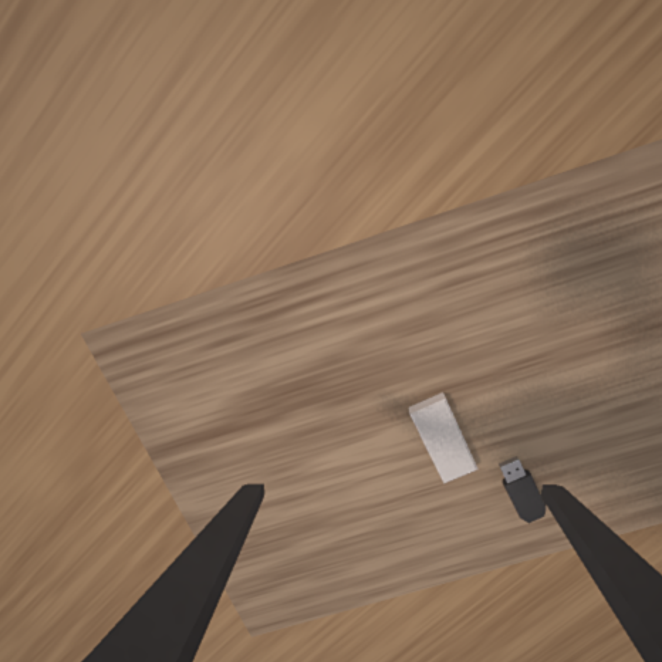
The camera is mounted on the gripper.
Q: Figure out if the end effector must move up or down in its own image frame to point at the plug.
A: Down
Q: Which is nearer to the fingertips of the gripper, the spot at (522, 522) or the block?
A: The block
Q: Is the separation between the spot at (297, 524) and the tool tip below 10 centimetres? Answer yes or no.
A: No
